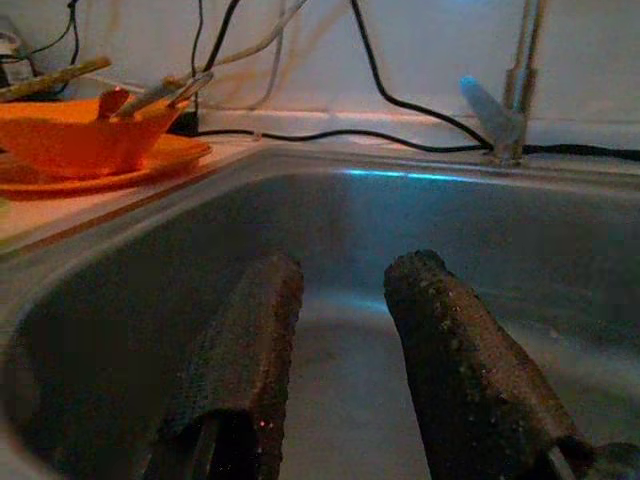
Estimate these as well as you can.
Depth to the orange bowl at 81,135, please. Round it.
~32 cm
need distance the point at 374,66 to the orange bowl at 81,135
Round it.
~28 cm
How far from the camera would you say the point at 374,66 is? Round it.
~42 cm
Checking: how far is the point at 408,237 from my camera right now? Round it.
~40 cm
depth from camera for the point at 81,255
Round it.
~23 cm
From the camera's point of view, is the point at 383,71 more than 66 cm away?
no
